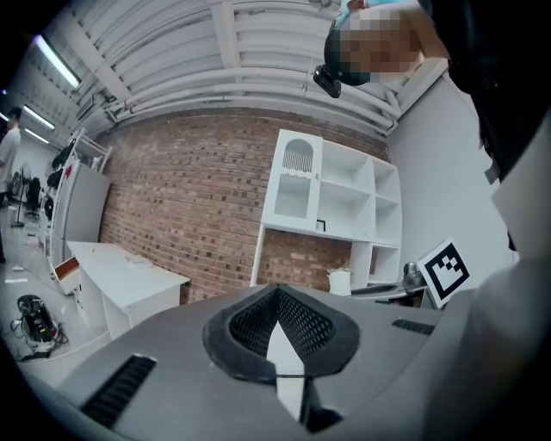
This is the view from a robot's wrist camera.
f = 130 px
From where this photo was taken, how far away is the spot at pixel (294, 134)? 0.772 m.
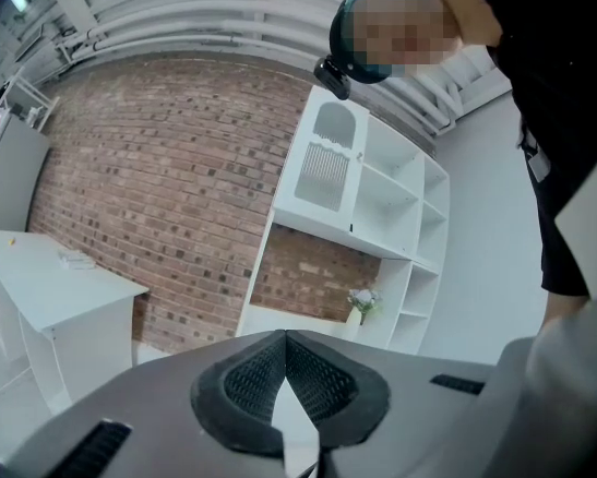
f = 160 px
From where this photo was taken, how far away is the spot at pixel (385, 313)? 0.755 m.
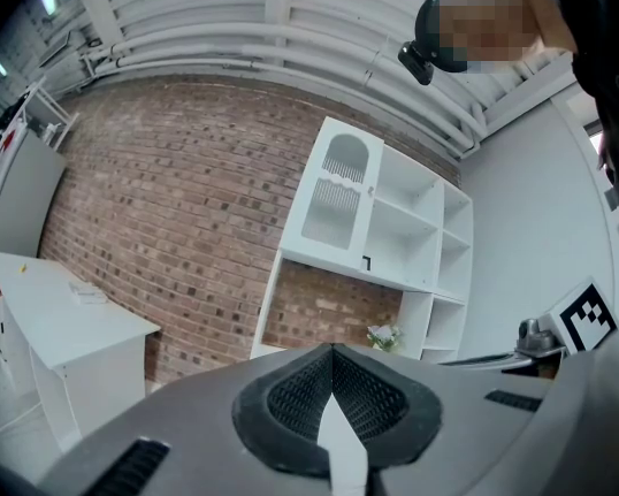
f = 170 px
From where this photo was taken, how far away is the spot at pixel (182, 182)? 0.858 m.
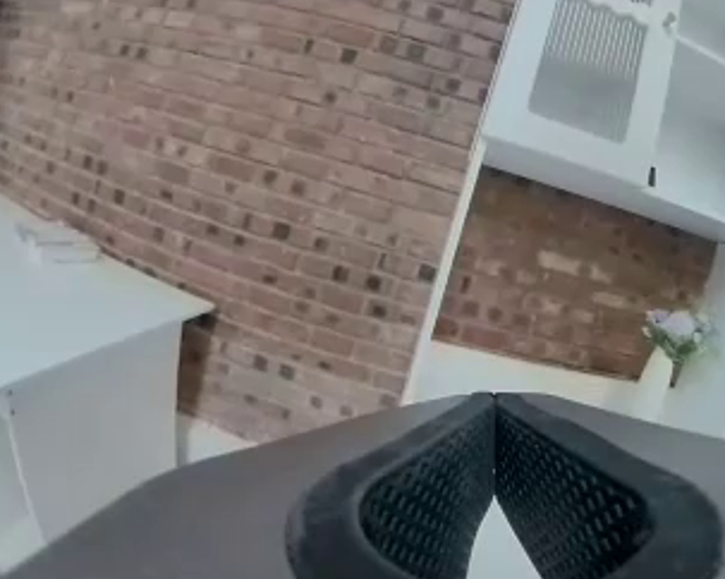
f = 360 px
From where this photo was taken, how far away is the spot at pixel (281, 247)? 0.927 m.
